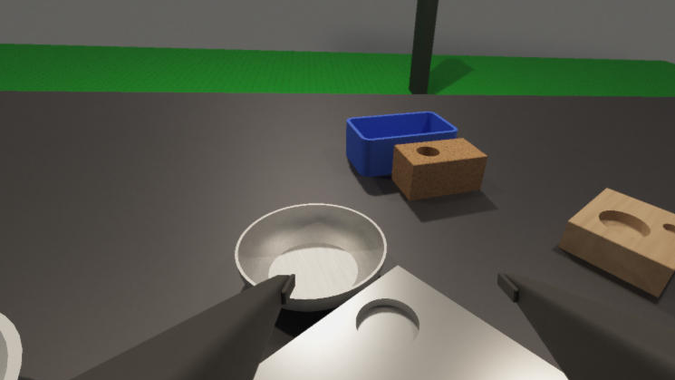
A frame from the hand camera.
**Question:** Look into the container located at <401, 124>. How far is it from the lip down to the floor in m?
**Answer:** 0.034 m

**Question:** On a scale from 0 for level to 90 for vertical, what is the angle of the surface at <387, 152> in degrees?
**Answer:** 90°

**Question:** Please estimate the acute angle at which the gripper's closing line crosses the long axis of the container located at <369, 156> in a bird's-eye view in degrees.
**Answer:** 20°

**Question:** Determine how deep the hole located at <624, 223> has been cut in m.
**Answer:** 0.008 m

